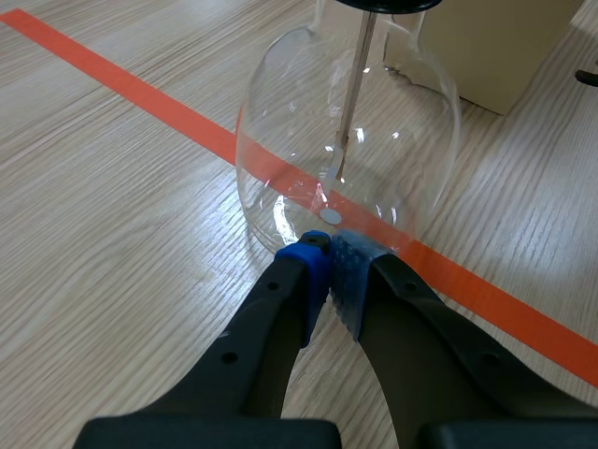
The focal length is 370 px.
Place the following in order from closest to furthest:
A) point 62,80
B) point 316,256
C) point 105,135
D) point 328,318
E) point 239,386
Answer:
point 239,386, point 316,256, point 328,318, point 105,135, point 62,80

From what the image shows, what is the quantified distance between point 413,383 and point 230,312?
0.336 feet

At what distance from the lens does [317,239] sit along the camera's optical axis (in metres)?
0.123

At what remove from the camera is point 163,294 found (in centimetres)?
17.2

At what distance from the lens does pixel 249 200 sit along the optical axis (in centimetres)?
19.5

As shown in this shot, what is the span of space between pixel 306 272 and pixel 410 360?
37 mm

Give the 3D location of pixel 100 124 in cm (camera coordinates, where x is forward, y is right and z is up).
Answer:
(23.0, -12.7, 6.8)

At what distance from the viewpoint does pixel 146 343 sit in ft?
0.524

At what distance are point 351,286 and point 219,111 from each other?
0.175 meters

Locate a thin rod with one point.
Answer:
(353, 93)

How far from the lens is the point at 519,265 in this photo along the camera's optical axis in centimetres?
19.1

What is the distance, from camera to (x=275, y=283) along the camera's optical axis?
0.095 metres

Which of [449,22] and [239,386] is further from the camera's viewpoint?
[449,22]

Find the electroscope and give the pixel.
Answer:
(346, 141)

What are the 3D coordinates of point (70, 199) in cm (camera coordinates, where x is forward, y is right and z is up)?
(19.8, -12.6, 1.8)

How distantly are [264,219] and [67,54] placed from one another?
21.4cm

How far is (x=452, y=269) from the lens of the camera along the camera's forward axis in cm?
18.7

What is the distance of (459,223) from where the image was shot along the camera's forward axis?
8.03 inches

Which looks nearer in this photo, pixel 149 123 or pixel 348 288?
pixel 348 288
